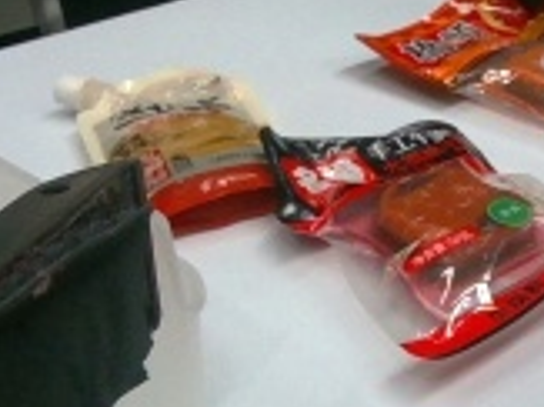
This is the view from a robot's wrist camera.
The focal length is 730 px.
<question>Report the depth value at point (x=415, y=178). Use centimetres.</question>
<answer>Around 29.8 cm.</answer>
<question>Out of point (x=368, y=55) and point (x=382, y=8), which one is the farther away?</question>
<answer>Point (x=382, y=8).</answer>
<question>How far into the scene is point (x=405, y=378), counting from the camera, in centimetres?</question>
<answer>Around 23.3 cm.</answer>
